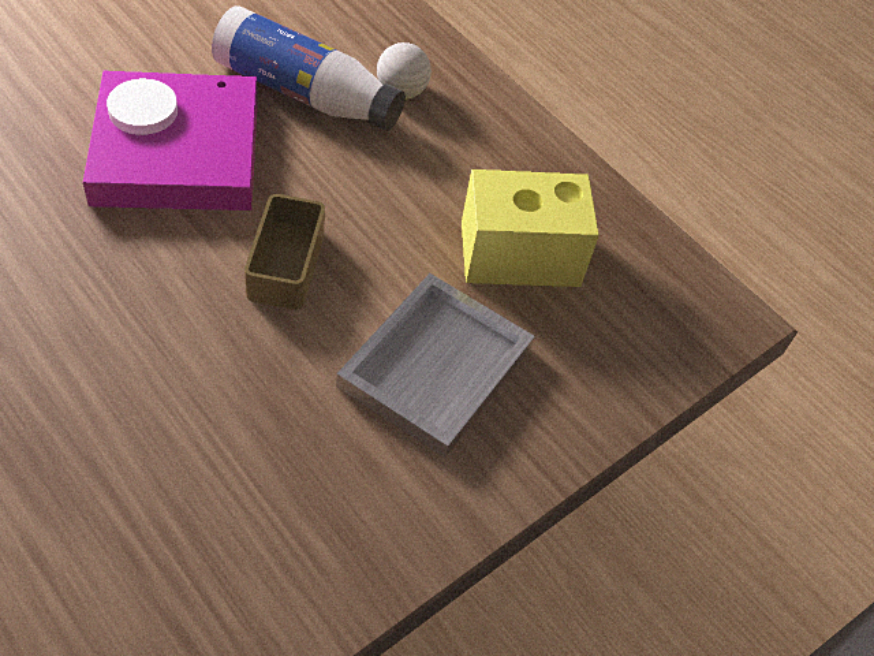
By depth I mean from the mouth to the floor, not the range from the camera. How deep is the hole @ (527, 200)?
0.01 m
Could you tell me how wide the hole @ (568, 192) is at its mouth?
0.02 m
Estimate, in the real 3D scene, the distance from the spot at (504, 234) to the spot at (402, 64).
0.18 m
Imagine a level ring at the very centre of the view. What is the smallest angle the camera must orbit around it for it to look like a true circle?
36 degrees
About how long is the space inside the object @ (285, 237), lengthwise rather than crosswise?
0.06 m
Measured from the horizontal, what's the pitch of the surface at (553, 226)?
1 degree
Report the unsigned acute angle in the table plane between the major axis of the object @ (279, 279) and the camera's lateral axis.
81 degrees
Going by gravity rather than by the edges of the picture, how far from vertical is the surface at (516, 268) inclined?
0 degrees
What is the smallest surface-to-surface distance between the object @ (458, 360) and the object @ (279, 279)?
0.05 m
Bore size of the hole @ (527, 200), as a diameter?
0.02 m
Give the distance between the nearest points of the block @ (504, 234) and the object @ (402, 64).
0.11 m
